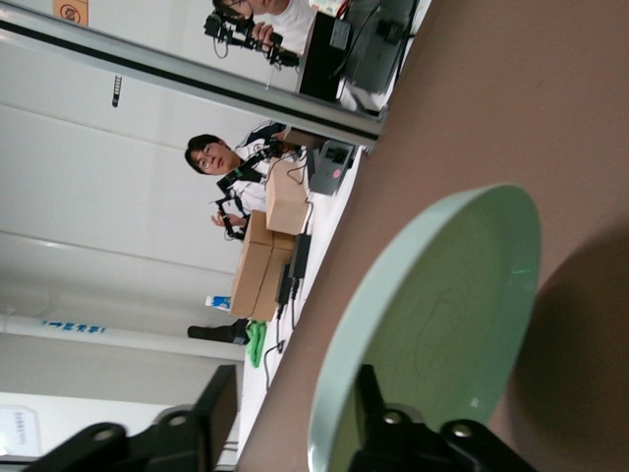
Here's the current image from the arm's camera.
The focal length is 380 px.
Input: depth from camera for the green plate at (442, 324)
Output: That's 20.1 centimetres.
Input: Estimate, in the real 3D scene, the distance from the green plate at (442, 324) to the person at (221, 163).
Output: About 174.4 centimetres, straight-line.
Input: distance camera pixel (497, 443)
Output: Around 10.1 centimetres.
